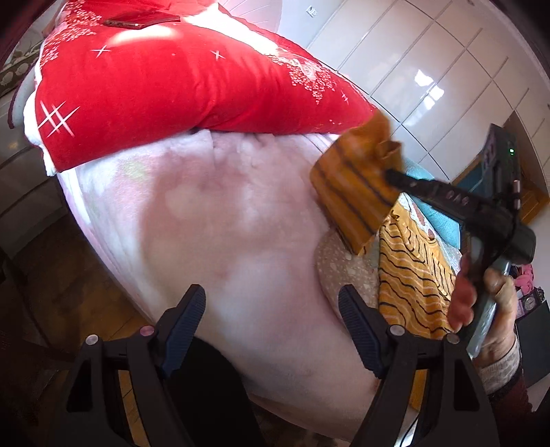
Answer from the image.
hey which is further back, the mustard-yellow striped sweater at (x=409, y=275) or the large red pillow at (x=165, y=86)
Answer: The mustard-yellow striped sweater.
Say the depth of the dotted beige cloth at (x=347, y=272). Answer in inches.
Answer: ~10.3 inches.
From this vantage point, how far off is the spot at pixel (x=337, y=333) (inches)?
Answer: ~7.9 inches.
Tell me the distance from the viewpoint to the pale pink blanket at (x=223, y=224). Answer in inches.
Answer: ~8.4 inches.
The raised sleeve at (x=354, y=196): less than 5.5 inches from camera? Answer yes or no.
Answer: No.
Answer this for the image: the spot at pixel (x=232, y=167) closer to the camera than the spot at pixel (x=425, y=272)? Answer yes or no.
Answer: Yes.
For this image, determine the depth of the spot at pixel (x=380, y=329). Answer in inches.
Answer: ~2.8 inches.
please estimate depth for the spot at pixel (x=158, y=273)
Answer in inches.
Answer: ~6.8 inches.
